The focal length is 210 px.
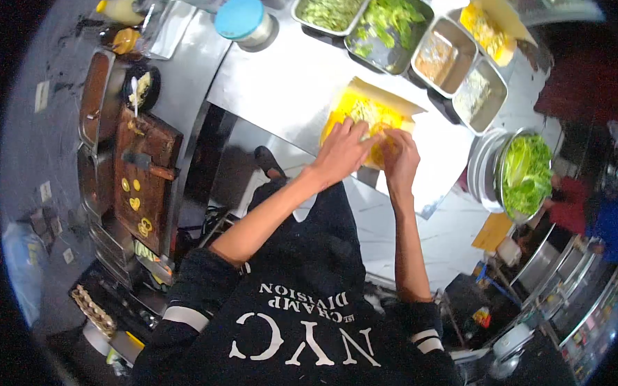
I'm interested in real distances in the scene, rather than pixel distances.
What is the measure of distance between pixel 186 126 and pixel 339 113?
0.406 m

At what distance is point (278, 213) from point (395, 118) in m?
0.328

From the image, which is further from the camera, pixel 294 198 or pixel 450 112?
pixel 450 112

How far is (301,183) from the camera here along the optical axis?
376 millimetres

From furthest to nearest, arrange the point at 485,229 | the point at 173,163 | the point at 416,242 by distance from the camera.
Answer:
1. the point at 485,229
2. the point at 173,163
3. the point at 416,242

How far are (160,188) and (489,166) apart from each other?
1004mm

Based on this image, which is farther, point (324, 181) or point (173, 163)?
point (173, 163)

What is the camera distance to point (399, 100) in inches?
16.62

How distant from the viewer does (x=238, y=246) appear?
1.063ft

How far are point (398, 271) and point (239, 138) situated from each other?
3.516 feet

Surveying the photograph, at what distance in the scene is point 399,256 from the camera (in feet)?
1.269

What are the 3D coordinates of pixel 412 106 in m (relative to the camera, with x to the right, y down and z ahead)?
(0.237, -0.203, 0.424)

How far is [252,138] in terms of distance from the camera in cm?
124.4

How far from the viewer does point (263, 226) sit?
0.352m

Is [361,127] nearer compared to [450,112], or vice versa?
[361,127]

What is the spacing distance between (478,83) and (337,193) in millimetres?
632

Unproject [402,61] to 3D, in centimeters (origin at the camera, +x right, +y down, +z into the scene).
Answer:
(20.7, -29.9, 38.0)

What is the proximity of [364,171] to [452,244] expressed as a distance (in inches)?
61.44

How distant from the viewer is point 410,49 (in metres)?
0.366

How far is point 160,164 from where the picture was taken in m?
0.491

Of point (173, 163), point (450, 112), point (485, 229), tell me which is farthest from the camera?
point (485, 229)

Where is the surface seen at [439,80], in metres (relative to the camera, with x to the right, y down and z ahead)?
(0.310, -0.272, 0.388)

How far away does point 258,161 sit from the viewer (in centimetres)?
139.9
